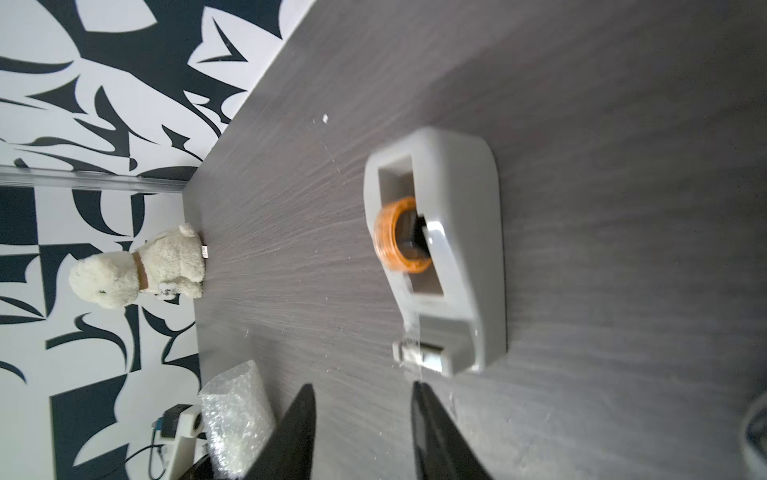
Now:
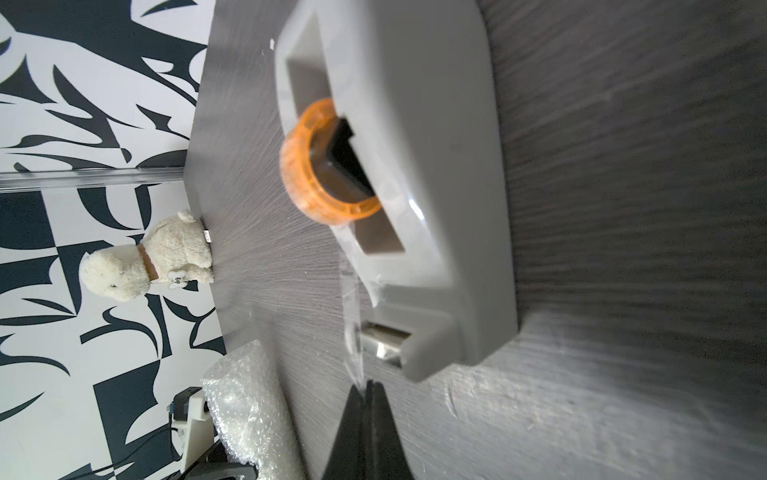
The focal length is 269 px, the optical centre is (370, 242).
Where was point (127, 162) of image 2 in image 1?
[130, 170]
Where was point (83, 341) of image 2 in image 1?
[48, 347]
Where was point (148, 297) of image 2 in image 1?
[126, 306]
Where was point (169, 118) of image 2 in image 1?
[187, 139]
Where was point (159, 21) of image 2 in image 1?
[210, 68]
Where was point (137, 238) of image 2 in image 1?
[125, 244]
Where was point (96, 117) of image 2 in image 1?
[119, 130]
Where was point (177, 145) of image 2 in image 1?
[186, 161]
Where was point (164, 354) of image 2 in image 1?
[133, 368]
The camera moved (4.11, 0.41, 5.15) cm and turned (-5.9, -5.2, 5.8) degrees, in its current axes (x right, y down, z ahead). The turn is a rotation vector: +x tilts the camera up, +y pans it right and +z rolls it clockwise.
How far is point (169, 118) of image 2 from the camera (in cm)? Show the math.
Match in image 1: (187, 139)
Lens distortion: small, but non-square pixels can throw off triangulation
Estimated depth: about 54.3 cm
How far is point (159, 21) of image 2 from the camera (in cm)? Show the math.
Match in image 1: (210, 68)
Lens distortion: small, but non-square pixels can throw off triangulation
Estimated depth: about 33.1 cm
